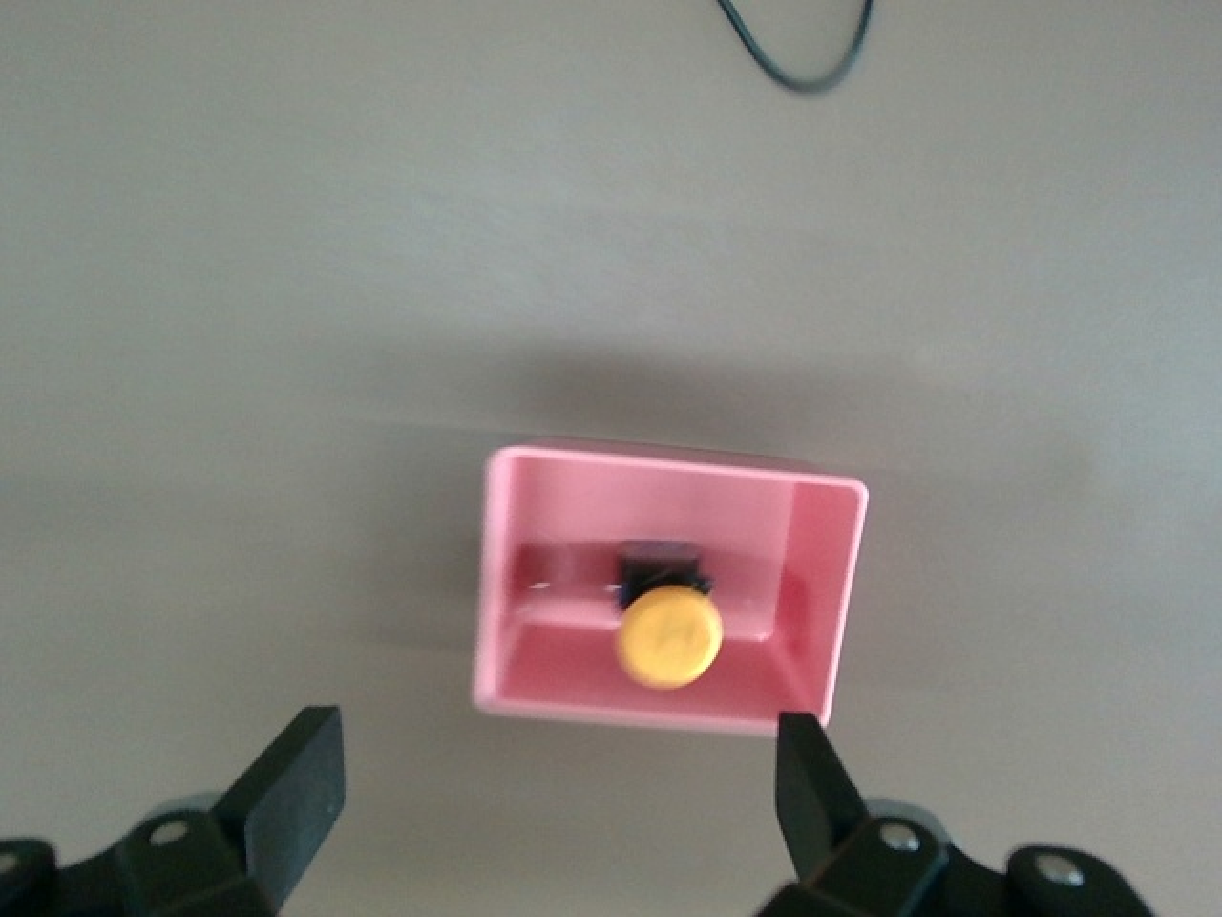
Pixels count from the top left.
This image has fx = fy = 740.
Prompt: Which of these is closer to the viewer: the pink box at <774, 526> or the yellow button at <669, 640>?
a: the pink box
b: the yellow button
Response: b

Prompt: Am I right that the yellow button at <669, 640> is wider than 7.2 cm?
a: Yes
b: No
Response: b

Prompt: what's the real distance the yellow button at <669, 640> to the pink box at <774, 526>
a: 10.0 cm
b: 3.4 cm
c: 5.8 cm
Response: a

